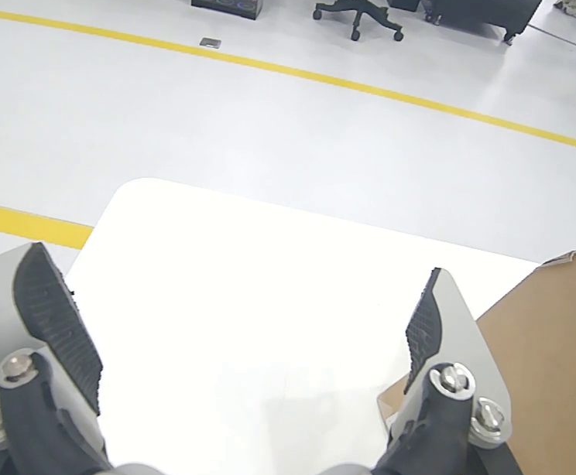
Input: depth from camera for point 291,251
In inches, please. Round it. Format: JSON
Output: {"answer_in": 21}
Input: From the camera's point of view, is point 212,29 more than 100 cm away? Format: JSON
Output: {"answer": true}
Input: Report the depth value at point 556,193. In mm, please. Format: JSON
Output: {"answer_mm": 1973}
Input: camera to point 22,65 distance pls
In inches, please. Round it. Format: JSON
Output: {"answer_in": 68}
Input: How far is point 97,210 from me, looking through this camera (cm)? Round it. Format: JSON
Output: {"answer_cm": 127}
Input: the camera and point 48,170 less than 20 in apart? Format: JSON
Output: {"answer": false}
